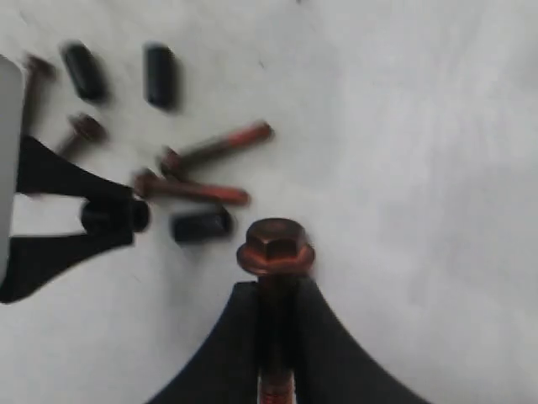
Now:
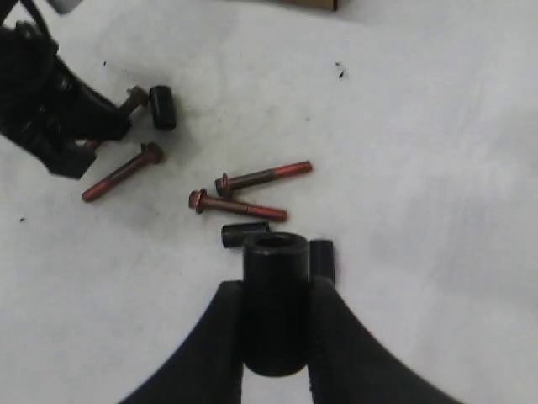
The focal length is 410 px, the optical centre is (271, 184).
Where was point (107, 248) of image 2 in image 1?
hidden
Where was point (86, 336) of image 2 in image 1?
[33, 342]
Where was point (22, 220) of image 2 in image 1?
out of view
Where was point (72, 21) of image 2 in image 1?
out of view
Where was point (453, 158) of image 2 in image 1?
[444, 102]
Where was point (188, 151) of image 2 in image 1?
[126, 124]
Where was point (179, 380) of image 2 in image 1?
on the gripper
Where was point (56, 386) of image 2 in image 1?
out of view
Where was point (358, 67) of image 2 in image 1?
out of view
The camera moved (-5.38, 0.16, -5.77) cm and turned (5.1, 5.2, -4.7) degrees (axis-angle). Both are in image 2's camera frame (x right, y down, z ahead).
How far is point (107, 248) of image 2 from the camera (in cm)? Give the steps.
In image 1: hidden, so can't triangulate
Depth by eye ≈ 31.9 cm
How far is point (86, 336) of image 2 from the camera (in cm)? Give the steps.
In image 1: (33, 342)
Lens distortion: small
Without the rotation = (33, 342) rotated by (-5.1, -5.2, 4.7) degrees = (-46, 373)
Shift in x = -46 − 86 = -132 px
Pixels from centre = -46 − 271 = -317 px
Depth = (focal length × move right − pixels from centre × move ahead) ÷ shift = (410 × (-5.38) − (-317) × (-5.77)) ÷ (-132) = (-2205.8 − 1829.09) ÷ (-132) = -4034.89 ÷ (-132) = 30.6 cm
